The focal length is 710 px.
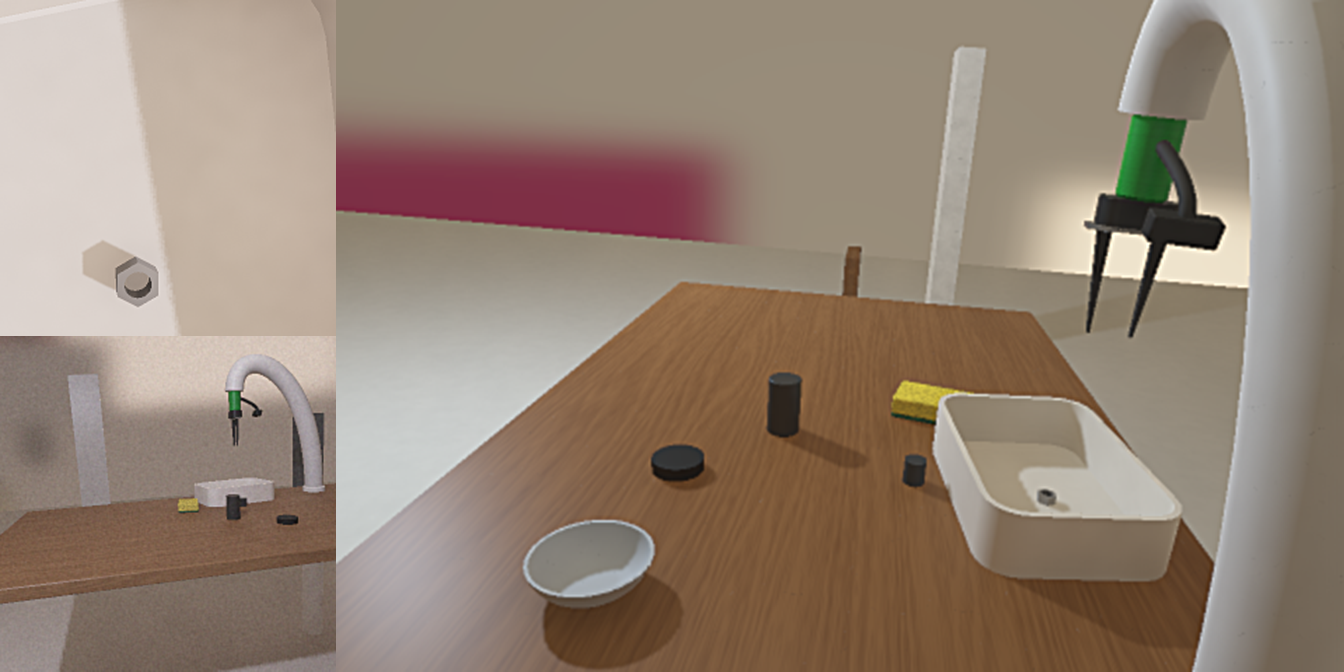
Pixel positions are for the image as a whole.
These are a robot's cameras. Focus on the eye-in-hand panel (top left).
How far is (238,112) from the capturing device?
0.332m

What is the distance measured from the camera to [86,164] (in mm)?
325

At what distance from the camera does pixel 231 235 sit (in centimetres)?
34.2

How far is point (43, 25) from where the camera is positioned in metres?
0.311

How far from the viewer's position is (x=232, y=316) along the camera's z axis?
35.0 cm

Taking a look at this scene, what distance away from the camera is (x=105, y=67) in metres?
0.319

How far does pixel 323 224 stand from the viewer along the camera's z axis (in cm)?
34.8

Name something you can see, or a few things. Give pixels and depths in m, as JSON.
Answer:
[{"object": "nut", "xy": [140, 294], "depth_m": 0.334}, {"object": "bin", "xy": [236, 223], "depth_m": 0.341}]
